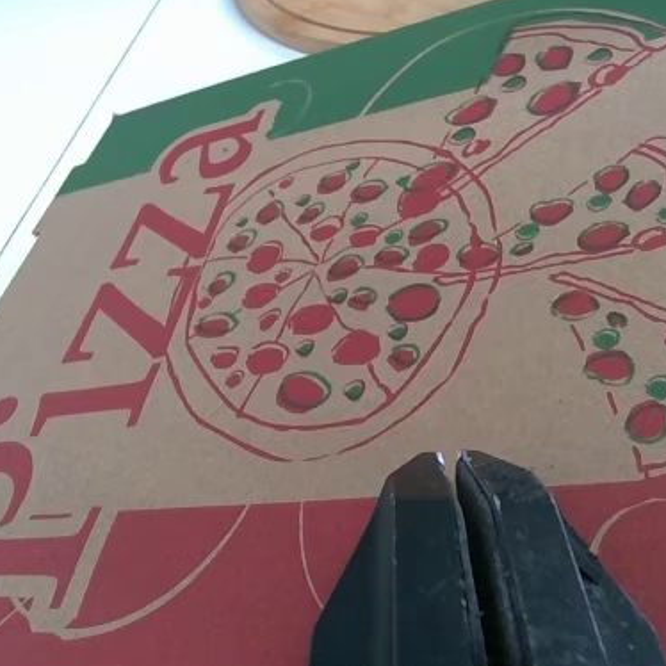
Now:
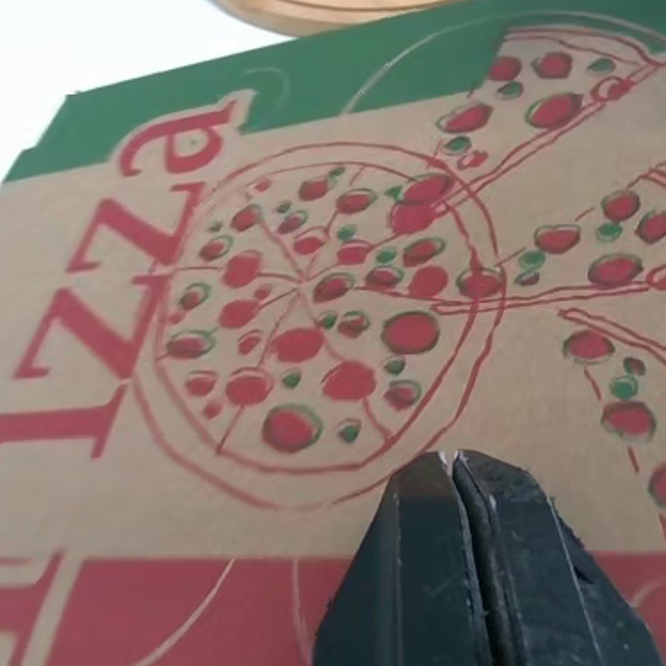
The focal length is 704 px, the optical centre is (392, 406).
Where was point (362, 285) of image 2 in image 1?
[371, 264]
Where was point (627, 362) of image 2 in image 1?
[610, 316]
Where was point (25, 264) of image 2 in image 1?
[75, 264]
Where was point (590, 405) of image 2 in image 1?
[574, 356]
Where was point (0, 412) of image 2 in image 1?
[51, 391]
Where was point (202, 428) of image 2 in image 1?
[224, 396]
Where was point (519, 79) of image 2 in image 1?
[522, 72]
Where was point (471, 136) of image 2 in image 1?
[475, 126]
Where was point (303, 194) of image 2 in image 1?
[321, 188]
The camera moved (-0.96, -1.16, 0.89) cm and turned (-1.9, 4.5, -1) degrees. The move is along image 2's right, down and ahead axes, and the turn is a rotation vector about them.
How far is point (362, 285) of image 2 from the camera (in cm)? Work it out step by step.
In image 1: (371, 264)
Lens distortion: small
Corrected for the turn = (371, 264) rotated by (1.9, -4.5, 1) degrees = (318, 238)
Parallax in y = 238 - 285 = -47 px
Pixels from centre = 238 - 406 = -168 px
Depth = (focal length * move down - pixels from centre * move ahead) / parallax = (704 * (-1.16) - (-168) * 0.89) / (-47) = (-816.64 - (-149.52)) / (-47) = -667.12 / (-47) = 14.2 cm
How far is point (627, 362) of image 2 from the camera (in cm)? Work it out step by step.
In image 1: (610, 316)
Lens distortion: small
Corrected for the turn = (610, 316) rotated by (1.9, -4.5, 1) degrees = (553, 298)
Parallax in x = 553 - 627 = -74 px
Pixels from centre = 553 - 392 = 161 px
Depth = (focal length * move right - pixels from centre * move ahead) / parallax = (704 * (-0.96) - 161 * 0.89) / (-74) = (-675.84 - 143.29) / (-74) = -819.13 / (-74) = 11.1 cm
